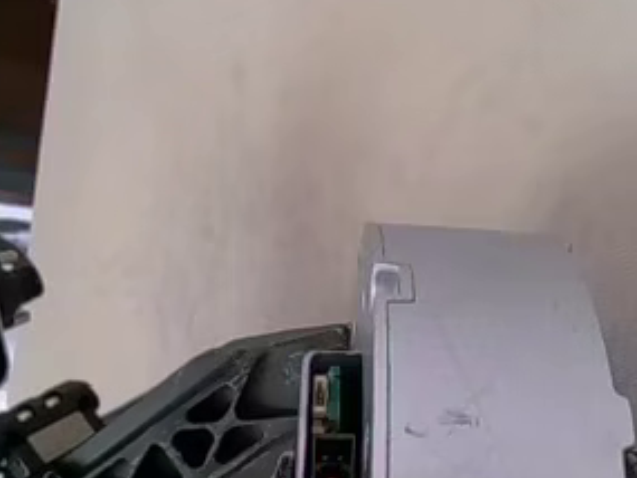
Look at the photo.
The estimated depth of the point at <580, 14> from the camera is 16.1 centimeters.
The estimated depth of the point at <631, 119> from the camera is 14.6 centimeters.
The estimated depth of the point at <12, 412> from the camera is 17.0 centimeters.
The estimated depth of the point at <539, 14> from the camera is 17.1 centimeters.
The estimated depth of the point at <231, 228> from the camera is 29.2 centimeters.
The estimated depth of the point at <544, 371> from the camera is 9.0 centimeters.
